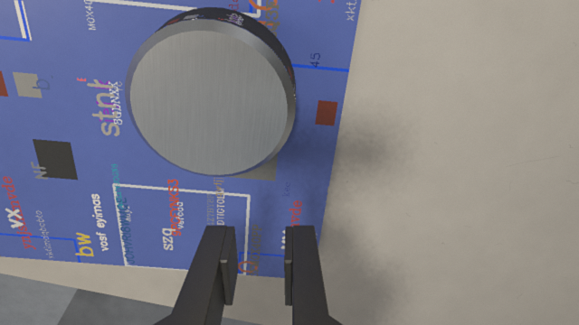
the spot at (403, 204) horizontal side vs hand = Right
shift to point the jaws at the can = Left by 0.030 metres / up by 0.011 metres
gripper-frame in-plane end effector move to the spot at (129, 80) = Left by 0.070 metres / up by 0.016 metres
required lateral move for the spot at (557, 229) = Right
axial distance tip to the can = 0.099 metres
